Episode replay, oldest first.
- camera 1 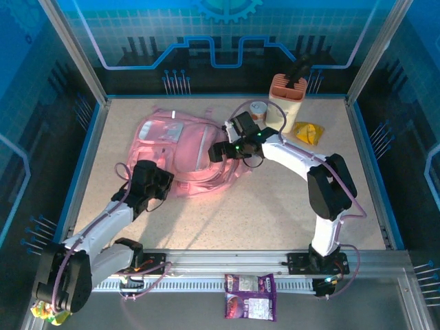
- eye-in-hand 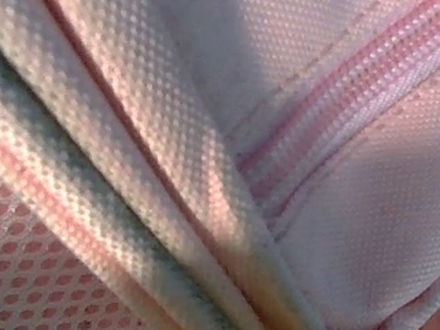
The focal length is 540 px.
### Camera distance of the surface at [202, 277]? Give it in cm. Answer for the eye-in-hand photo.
7.0

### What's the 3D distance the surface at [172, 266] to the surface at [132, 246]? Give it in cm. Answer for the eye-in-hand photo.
0.6

